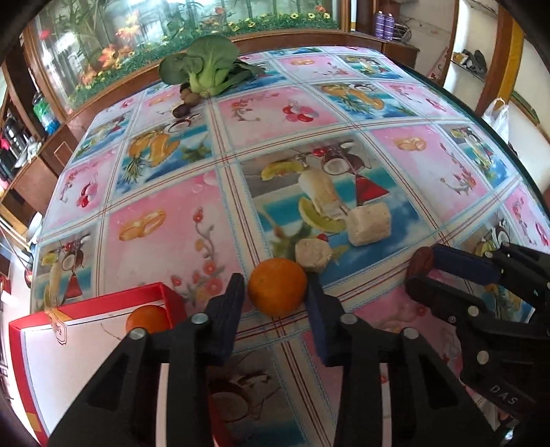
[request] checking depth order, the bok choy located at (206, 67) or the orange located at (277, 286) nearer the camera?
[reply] orange
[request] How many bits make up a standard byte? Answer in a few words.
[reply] Eight bits
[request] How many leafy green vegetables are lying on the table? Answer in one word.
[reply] One
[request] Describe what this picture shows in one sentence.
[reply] Black robotic fingers reach over a table with a colorful patterned cloth, with a small round orange object between two of them, a leafy green vegetable farther back, and a red-rimmed container at the lower left.
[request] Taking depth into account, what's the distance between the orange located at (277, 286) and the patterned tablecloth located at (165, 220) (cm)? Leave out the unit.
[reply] 11.4
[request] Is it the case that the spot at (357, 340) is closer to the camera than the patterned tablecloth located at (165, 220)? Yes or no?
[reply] yes
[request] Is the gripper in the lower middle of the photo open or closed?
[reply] Closed around an object
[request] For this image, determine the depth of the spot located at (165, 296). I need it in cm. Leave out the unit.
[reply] 9.9
